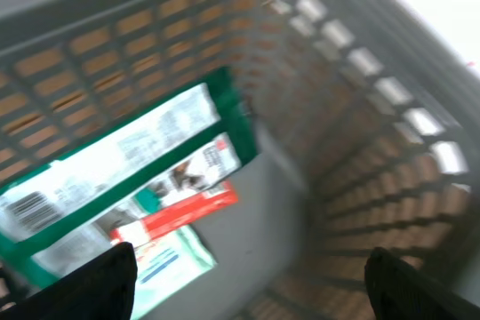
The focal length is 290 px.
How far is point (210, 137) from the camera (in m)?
0.360
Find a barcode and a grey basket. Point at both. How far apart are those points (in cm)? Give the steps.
Barcode: pixel (34, 210), depth ≈ 26.9 cm
Grey basket: pixel (397, 133), depth ≈ 25.8 cm
Gap in the image plane ≈ 34.3 cm
Depth gap = 26.9 - 25.8 = 1.1 cm
Total distance = √(gap in the image plane² + depth gap²) = √(34.3² + 1.1²) = 34.3 cm
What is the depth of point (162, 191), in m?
0.348
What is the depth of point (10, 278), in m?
0.308
